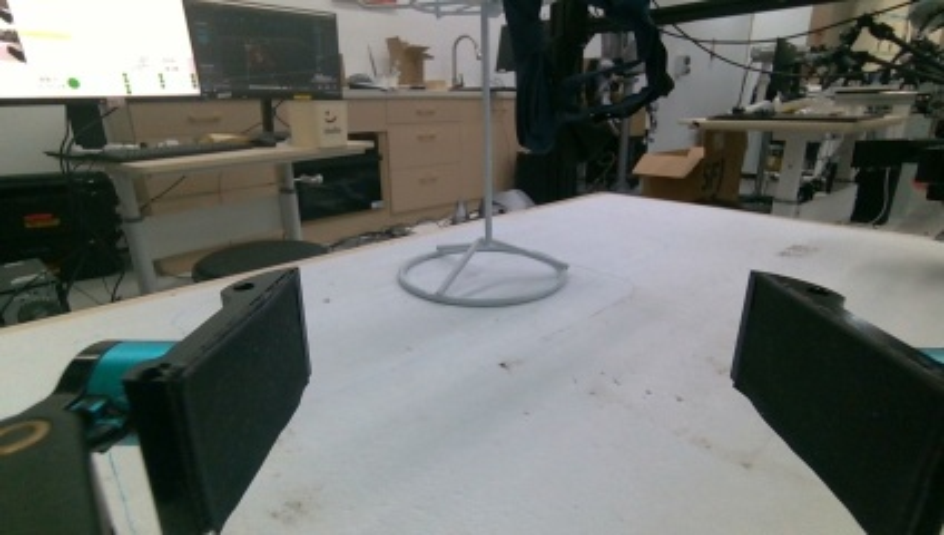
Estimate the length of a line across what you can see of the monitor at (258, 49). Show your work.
Real span ≈ 55.3 cm
Endpoints: (193, 48), (338, 51)
Apparent span = sqrt((338 - 193)^2 + (51 - 48)^2) = 145 px
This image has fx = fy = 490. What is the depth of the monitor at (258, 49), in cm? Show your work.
Depth = focal length * real span / apparent span = 490 * 55.3 / 145 = 186.9 cm
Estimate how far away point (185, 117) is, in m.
2.18
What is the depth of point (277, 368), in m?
0.08
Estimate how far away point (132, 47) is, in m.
1.40
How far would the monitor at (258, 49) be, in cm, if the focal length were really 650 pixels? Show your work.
Depth = focal length * real span / apparent span = 650 * 55.3 / 145 = 247.9 cm
